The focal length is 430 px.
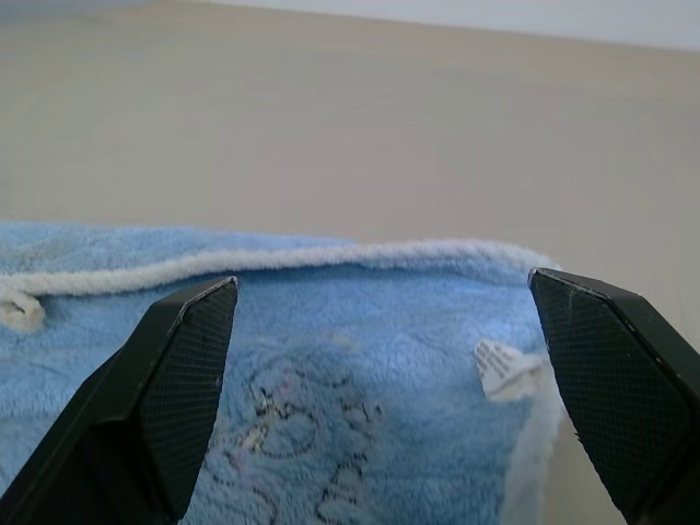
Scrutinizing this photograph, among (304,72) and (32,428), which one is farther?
(304,72)

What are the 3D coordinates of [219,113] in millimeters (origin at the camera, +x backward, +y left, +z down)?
(-317, 92, -110)

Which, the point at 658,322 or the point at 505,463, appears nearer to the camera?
the point at 658,322

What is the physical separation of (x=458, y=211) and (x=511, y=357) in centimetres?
9.1

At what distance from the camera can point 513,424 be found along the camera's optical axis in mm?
114

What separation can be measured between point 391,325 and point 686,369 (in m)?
0.09

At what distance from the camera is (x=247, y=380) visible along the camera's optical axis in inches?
5.24

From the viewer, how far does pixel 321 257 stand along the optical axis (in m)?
0.17

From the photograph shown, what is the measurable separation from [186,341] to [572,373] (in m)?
0.07

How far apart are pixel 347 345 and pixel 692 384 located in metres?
0.10

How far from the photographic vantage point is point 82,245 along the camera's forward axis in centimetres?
17.9

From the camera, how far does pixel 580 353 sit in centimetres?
8.2

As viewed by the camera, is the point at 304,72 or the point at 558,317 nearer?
the point at 558,317

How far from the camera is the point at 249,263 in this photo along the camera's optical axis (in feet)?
0.55

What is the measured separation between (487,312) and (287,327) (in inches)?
2.72

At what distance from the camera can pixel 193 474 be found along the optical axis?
0.241 feet

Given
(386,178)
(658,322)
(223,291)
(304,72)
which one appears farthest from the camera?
(304,72)

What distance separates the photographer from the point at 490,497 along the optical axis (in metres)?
0.10

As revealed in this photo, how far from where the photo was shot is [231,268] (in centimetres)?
16.7

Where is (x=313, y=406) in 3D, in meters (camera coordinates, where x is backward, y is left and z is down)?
(-0.125, 0.009, 0.042)

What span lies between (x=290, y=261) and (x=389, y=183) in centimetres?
8.6

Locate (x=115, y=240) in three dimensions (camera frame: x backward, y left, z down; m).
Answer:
(-0.181, 0.097, -0.009)

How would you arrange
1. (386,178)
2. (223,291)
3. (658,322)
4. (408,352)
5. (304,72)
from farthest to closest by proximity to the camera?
(304,72)
(386,178)
(408,352)
(223,291)
(658,322)
